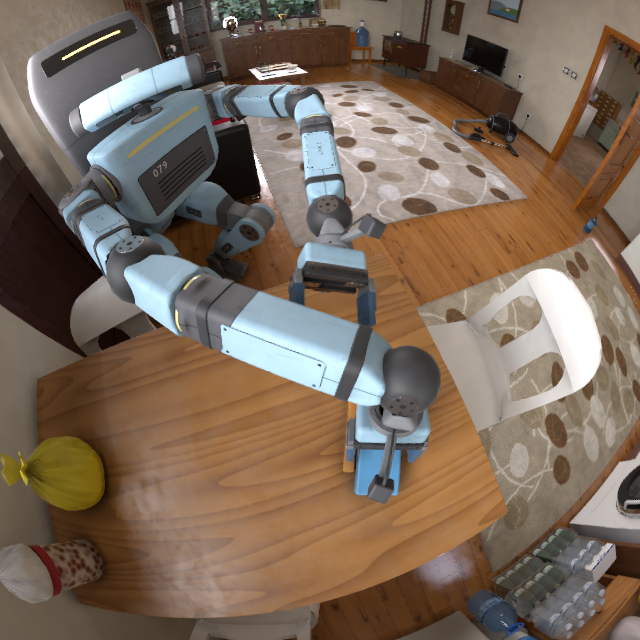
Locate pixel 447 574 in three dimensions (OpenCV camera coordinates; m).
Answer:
(0.572, 1.143, 0.791)

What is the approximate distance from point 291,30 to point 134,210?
537.1 centimetres

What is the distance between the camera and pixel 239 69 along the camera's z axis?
10.485 ft

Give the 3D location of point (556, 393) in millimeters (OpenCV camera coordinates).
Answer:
(627, 195, 538)

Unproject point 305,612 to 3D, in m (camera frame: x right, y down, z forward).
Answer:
(-0.041, 0.825, 0.479)

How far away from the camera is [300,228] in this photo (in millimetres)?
1633

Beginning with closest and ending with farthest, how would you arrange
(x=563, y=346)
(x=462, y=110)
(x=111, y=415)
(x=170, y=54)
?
(x=111, y=415)
(x=563, y=346)
(x=170, y=54)
(x=462, y=110)

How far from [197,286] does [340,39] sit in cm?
564.2

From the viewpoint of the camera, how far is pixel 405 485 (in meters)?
0.404

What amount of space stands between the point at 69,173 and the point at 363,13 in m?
5.886

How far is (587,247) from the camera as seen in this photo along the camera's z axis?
5.337 feet

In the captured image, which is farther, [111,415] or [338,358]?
[111,415]

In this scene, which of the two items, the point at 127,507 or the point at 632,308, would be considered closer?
the point at 127,507

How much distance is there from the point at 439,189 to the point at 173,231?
1.954 metres

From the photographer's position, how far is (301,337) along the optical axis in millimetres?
270

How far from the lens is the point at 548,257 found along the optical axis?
5.095 feet

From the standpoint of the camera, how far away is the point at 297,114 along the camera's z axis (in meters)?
0.502

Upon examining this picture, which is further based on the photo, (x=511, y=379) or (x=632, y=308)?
(x=632, y=308)

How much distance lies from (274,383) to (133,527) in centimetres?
42.9

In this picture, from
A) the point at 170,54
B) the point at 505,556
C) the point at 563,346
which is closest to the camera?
the point at 563,346

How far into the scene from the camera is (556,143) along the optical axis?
2.142 m

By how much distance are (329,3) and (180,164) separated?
18.150 feet

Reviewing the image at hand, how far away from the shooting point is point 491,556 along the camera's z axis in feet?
2.612
